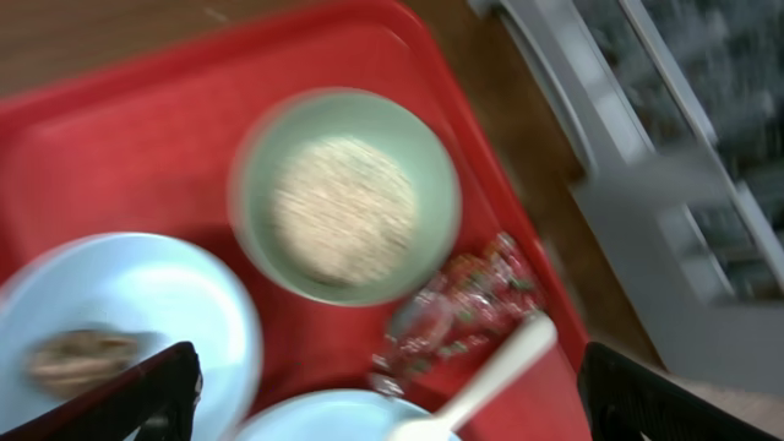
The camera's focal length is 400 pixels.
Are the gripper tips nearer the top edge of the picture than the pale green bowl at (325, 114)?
No
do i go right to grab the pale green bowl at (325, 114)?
No
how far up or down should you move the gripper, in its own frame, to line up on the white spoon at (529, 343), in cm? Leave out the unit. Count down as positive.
11.5
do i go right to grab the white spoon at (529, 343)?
Yes
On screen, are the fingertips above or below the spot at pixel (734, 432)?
Above
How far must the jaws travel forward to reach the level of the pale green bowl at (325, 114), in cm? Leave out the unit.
17.1
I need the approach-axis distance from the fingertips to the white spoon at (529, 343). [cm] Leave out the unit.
12.8
